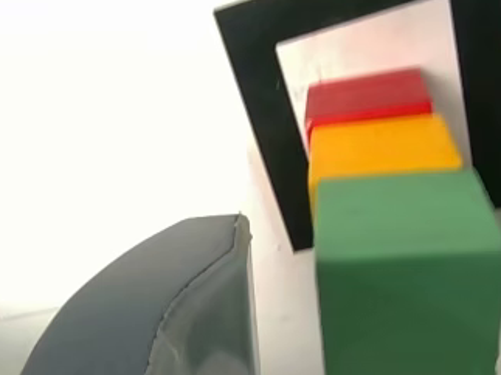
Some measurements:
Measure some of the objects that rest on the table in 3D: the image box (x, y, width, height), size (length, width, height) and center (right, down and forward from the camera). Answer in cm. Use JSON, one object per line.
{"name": "red cube", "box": [306, 68, 127, 68], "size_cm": [3.9, 0.7, 3.7], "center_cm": [3.9, -3.2, 21.4]}

